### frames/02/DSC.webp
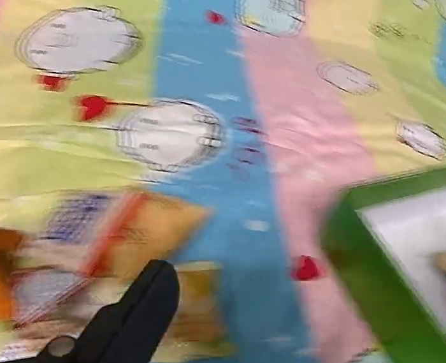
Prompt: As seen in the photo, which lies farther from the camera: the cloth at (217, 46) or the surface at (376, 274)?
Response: the cloth at (217, 46)

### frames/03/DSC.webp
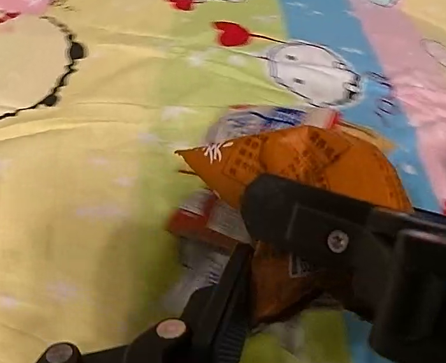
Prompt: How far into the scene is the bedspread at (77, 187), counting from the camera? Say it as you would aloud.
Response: nine inches

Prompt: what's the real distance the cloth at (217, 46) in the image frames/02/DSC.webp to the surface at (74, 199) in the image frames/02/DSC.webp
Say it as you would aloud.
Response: thirteen inches

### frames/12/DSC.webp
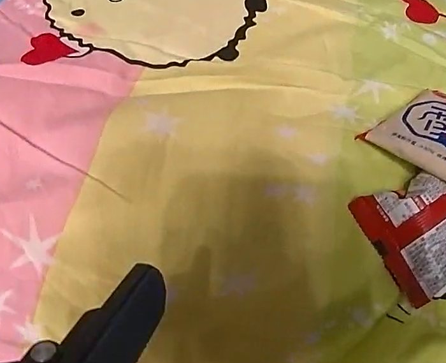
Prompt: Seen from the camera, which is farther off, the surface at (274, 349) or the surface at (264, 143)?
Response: the surface at (264, 143)

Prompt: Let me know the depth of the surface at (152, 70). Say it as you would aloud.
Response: eight inches

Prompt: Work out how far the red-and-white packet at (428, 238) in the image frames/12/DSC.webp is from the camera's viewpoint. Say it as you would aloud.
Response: seven inches

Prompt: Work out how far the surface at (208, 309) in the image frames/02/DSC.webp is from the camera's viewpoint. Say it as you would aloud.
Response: ten inches

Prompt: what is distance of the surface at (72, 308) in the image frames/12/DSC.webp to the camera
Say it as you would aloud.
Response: six inches

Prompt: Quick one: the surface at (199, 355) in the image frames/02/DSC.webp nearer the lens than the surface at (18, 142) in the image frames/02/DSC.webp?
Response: yes

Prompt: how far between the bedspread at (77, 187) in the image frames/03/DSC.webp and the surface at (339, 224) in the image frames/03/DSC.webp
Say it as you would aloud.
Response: seven inches

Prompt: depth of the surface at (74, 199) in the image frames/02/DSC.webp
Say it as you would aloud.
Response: eleven inches

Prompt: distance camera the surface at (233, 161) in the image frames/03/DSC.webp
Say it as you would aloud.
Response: five inches

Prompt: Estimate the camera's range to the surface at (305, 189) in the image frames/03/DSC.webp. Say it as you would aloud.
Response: four inches

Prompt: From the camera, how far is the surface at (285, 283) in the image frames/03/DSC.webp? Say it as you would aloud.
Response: four inches

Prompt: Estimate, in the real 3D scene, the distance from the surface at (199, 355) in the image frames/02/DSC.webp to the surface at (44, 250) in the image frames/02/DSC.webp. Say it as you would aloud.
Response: five inches

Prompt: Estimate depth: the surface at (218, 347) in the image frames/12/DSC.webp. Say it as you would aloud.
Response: six inches

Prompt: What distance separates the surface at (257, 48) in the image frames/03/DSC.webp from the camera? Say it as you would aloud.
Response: fourteen inches

